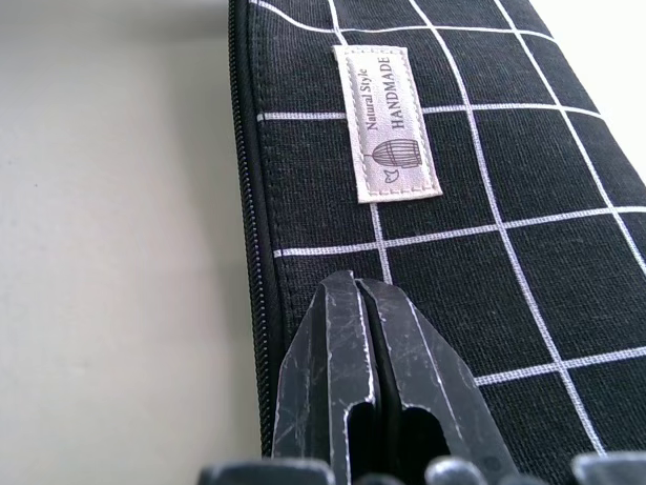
Which one is deeper in the image, point (301, 331) or the white label at (388, 123)? Answer: white label at (388, 123)
Which one is deeper in the image, point (559, 55) or point (570, 442)? Answer: point (559, 55)
Which one is deeper in the image, point (230, 387) or point (443, 53)? Answer: point (443, 53)
Which one is deeper in the image, point (14, 161) or point (163, 455)? Answer: point (14, 161)
Taking depth into account, what's the distance between the white label at (388, 123) and point (163, 455), in centimeters? Number only. Answer: 10.8
What's the straight distance from point (559, 55) over to point (14, 161), in centimeters? Number only. Answer: 20.3
